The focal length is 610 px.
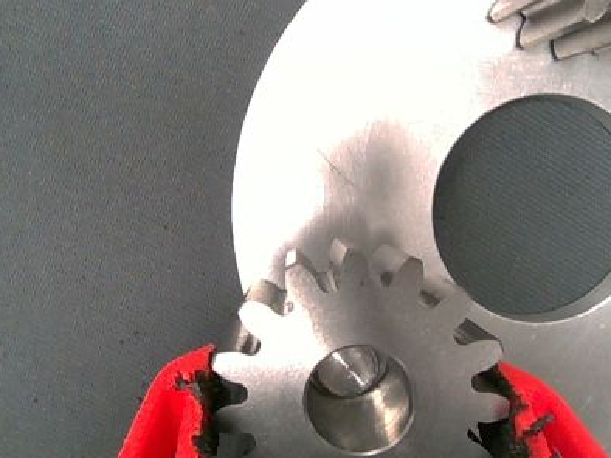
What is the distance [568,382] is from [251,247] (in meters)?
0.081

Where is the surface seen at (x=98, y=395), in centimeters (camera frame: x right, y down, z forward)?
(-4.9, 3.9, 14.1)

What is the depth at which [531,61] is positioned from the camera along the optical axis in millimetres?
133

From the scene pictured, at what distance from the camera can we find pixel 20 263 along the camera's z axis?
0.136 metres

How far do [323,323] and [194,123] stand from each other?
0.070 metres

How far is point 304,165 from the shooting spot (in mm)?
132

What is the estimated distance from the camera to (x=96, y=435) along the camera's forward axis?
0.468 feet

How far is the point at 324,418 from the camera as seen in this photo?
0.088 metres

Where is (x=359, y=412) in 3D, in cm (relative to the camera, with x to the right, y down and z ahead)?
(0.8, 2.8, 9.2)

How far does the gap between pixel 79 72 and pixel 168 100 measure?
0.020m

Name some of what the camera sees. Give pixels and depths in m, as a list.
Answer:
- smaller gear (362, 401): 0.094 m

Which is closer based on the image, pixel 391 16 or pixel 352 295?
pixel 352 295

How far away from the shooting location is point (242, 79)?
0.135 m

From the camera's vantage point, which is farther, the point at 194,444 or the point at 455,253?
the point at 455,253

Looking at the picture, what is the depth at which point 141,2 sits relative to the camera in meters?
0.132

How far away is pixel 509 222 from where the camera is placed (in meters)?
0.144

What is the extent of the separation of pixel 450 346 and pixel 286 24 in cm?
8.4

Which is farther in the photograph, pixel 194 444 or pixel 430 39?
pixel 430 39
